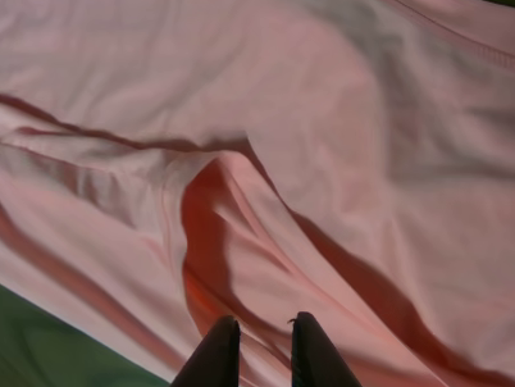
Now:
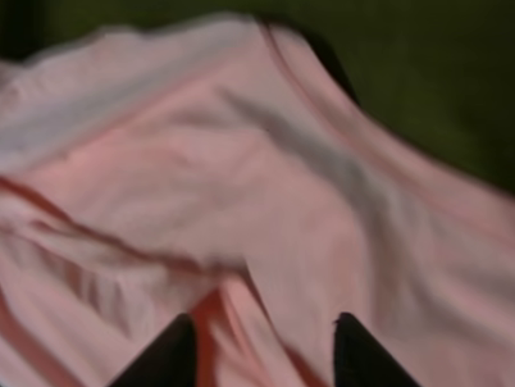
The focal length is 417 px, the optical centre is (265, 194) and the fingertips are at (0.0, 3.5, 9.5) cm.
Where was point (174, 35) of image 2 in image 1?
out of view
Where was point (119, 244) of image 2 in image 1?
[110, 136]
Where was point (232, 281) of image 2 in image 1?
[231, 154]
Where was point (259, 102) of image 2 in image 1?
out of view
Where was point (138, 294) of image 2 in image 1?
[135, 180]
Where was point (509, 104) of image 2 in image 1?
out of view
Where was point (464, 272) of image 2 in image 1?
[490, 106]
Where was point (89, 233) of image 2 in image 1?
[77, 130]
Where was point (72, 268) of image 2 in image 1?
[65, 167]
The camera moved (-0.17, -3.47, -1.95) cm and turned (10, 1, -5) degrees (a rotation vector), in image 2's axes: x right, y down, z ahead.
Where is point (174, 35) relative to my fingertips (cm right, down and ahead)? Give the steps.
Match in image 1: out of view, so can't triangulate
Estimated depth ≈ 29.8 cm
Right of the camera = (x - centre x) · depth / focal length = (174 - 265) · 29.8 / 417 = -6.5 cm
Down from the camera = (y - centre y) · depth / focal length = (35 - 194) · 29.8 / 417 = -11.4 cm
Offset = (right, down, depth) - fingertips = (-6.5, -11.4, 29.8) - (0.0, 3.5, 9.5) = (-6.5, -14.9, 20.3) cm
Between the fingers? no
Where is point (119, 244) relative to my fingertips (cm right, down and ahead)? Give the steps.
Match in image 1: (110, 136)
Lens distortion: small
With the camera's turn undone = (110, 136) rotated by (-10, -1, 5) degrees = (106, 195)
Parallax in y = 195 - 244 = -49 px
Pixels from centre = 195 - 194 = 1 px
Depth = (focal length · move down - pixels from centre · move ahead) / parallax = (417 · (-3.47) - 1 · (-1.95)) / (-49) = (-1446.99 - (-1.95)) / (-49) = -1445.04 / (-49) = 29.5 cm
Right of the camera = (x - centre x) · depth / focal length = (119 - 265) · 29.5 / 417 = -10.3 cm
Down from the camera = (y - centre y) · depth / focal length = (244 - 194) · 29.5 / 417 = 3.5 cm
Offset = (right, down, depth) - fingertips = (-10.3, 3.5, 29.5) - (0.0, 3.5, 9.5) = (-10.3, 0.0, 20.0) cm
Between the fingers? no
